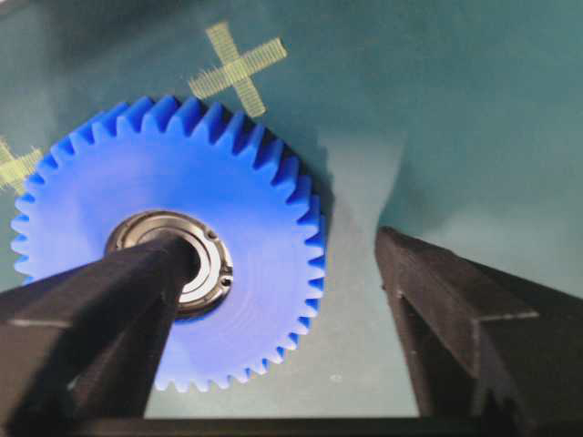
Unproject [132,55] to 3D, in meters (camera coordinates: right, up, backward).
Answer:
(-0.040, 0.045, -0.153)

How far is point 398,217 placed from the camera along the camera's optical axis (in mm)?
168

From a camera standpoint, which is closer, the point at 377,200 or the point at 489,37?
the point at 489,37

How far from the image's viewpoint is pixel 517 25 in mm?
144

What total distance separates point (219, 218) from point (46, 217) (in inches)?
1.78

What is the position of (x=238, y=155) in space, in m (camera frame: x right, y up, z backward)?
(-0.012, 0.018, -0.145)

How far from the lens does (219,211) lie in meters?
0.150

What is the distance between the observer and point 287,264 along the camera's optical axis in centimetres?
15.5

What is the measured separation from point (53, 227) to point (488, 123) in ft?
0.384

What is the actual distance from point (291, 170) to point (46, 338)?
0.081m

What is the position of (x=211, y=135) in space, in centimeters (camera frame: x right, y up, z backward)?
(-1.9, 2.3, -14.5)

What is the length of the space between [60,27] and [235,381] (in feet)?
0.394

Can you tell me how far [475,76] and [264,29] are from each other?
5.4 centimetres

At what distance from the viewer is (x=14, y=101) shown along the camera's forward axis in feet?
0.527

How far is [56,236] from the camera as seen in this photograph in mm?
156

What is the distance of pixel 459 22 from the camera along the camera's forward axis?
0.144m

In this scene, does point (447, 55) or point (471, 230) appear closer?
point (447, 55)

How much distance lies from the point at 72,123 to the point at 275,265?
6.8 cm

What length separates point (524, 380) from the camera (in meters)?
0.078

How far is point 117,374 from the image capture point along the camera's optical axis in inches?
4.81
